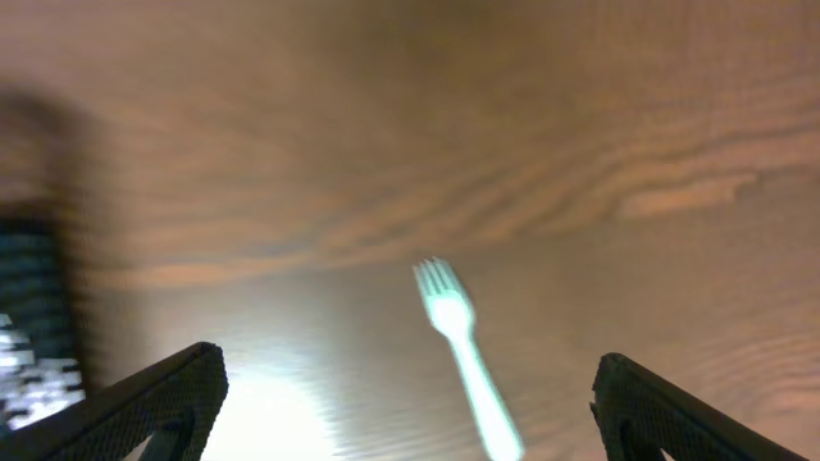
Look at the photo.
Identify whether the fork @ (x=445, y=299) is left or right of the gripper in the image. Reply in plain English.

With the gripper as reference, the fork @ (x=445, y=299) sits to the right.

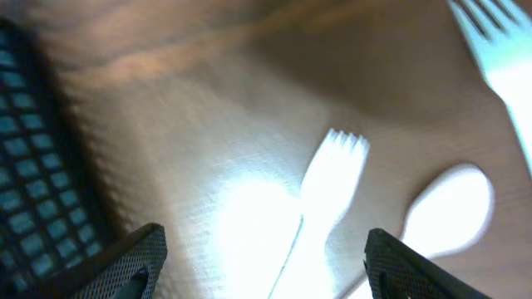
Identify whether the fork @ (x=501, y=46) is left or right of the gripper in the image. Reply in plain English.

With the gripper as reference, the fork @ (x=501, y=46) sits to the right.

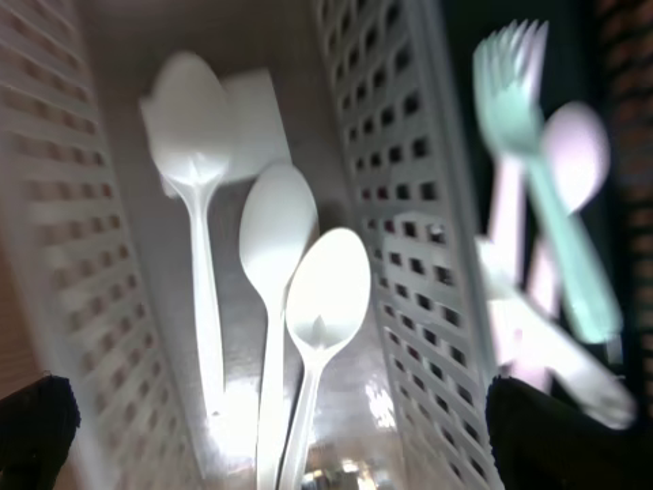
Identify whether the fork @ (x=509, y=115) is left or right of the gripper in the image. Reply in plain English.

With the gripper as reference, the fork @ (x=509, y=115) sits to the right.

